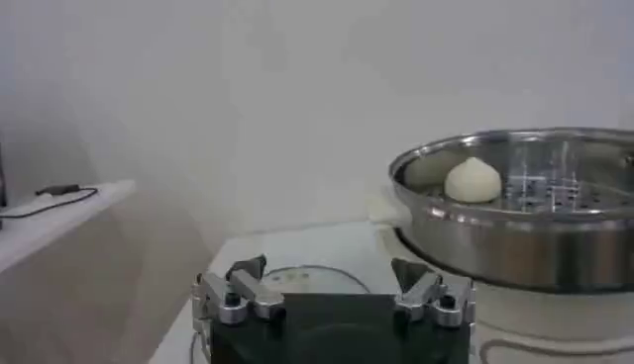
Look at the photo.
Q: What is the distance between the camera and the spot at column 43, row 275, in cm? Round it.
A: It's about 96 cm away.
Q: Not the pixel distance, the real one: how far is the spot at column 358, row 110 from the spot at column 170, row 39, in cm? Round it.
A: approx 43 cm
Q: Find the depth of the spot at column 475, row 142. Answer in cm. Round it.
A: It's about 49 cm away.
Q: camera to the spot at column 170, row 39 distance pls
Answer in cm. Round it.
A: The spot at column 170, row 39 sits about 69 cm away.
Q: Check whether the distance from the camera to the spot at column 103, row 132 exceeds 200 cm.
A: No
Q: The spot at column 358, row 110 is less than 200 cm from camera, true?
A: Yes
